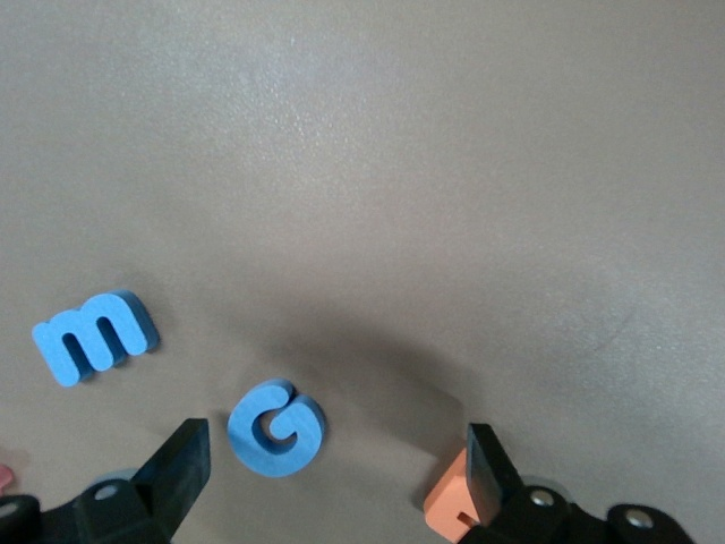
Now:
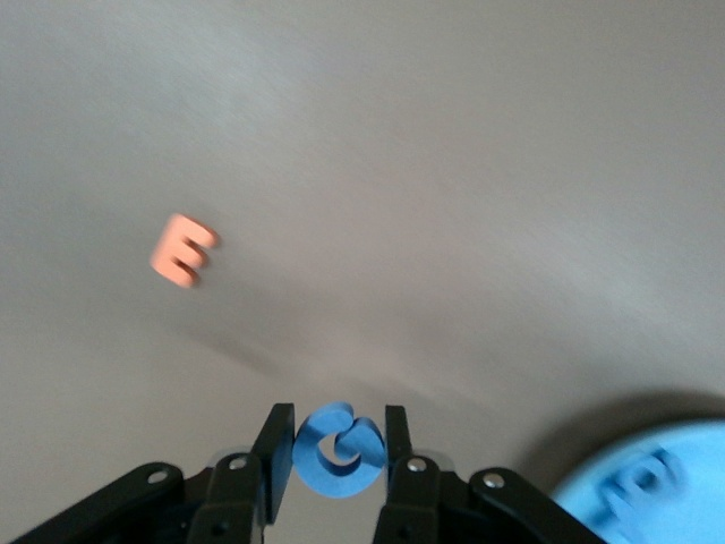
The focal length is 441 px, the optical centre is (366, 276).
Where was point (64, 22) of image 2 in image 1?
[337, 171]
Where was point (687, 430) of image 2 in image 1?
out of view
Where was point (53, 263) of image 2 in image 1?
[267, 489]
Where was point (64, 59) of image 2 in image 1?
[327, 221]
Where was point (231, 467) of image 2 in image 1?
on the gripper
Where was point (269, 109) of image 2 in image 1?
[615, 310]
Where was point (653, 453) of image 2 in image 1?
out of view
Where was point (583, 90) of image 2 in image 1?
out of view
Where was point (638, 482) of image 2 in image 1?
out of view
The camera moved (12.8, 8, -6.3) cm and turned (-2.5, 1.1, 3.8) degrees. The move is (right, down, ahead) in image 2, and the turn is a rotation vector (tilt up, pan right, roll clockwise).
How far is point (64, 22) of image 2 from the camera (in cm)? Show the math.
Match in image 1: (337, 171)
Lens distortion: small
With the camera's turn undone = (337, 171) rotated by (2.5, -1.1, -3.8) degrees = (320, 153)
Shift in x = 320 - 64 = 256 px
Pixels from centre = 320 - 366 = -46 px
Depth = (focal length × move right - pixels from centre × move ahead) / shift = (441 × 12.8 - (-46) × (-6.3)) / 256 = (5644.8 - 289.8) / 256 = 5355 / 256 = 20.9 cm
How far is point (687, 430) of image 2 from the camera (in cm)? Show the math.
Match in image 1: out of view, so can't triangulate
Estimated depth ≈ 21.5 cm
